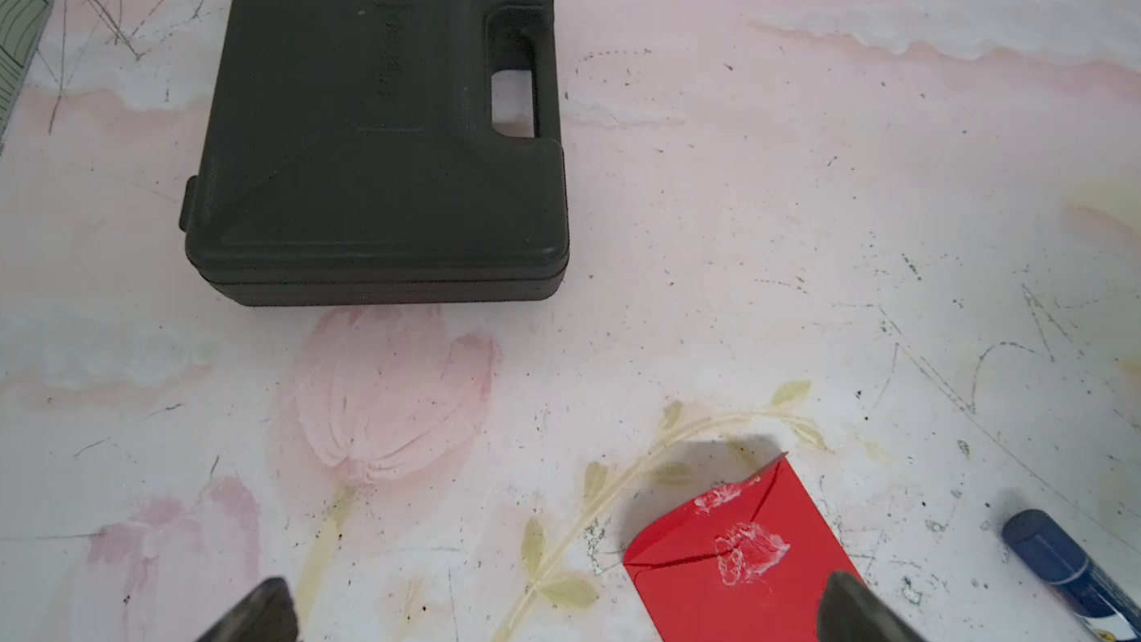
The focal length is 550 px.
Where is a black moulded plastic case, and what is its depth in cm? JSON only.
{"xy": [378, 101], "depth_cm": 29.0}
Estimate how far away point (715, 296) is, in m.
0.34
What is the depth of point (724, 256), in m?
0.35
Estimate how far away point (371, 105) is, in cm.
28.8
